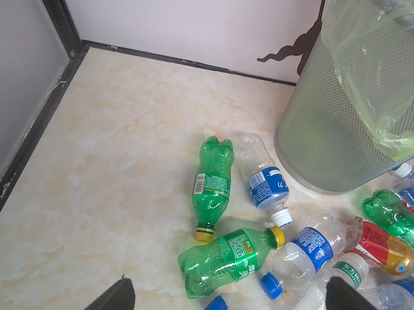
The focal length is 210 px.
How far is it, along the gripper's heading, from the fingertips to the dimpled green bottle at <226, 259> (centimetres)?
13.5 centimetres
